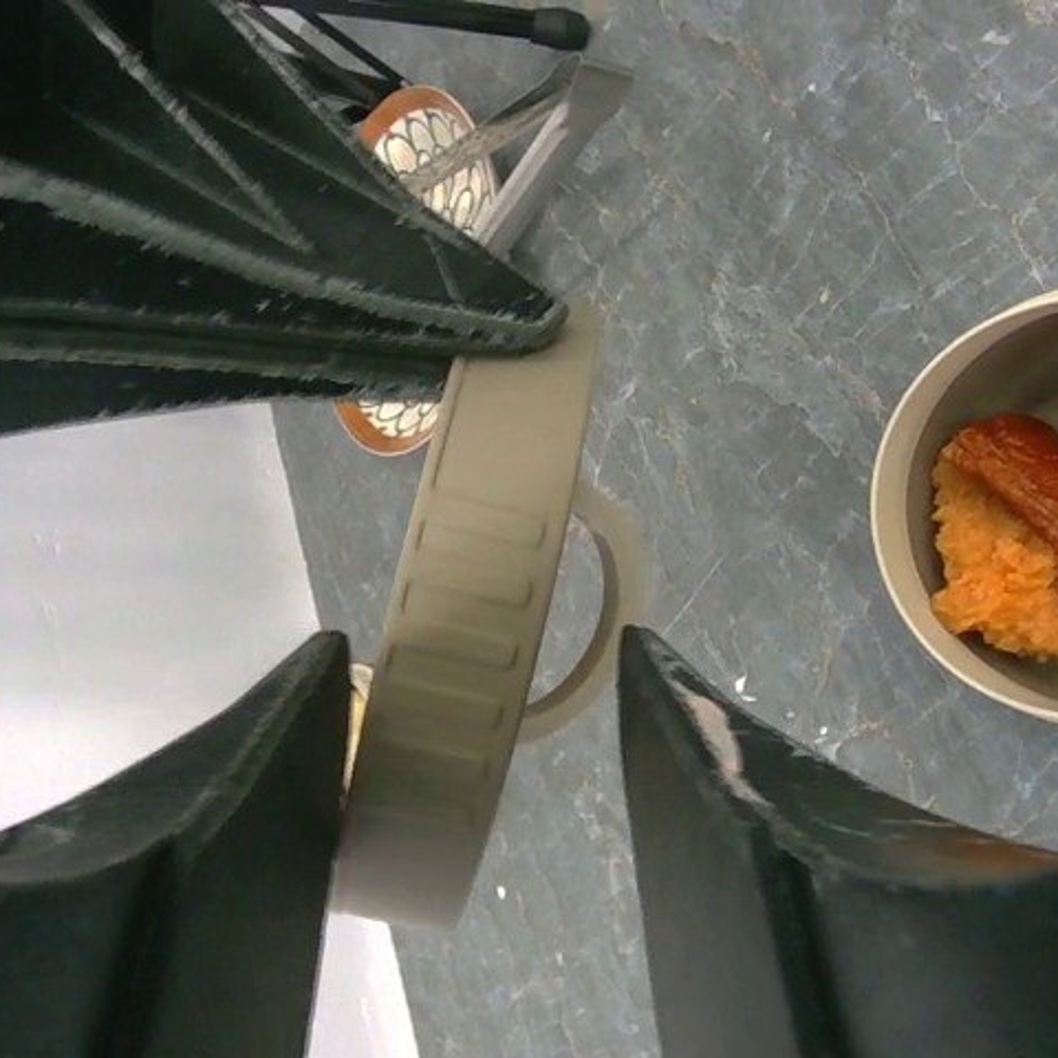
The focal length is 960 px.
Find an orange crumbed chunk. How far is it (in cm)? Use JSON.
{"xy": [1008, 596], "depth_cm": 26.7}
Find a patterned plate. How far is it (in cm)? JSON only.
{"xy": [419, 120], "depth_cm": 53.9}
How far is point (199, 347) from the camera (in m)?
0.120
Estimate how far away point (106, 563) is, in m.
0.693
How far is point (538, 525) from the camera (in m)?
0.123
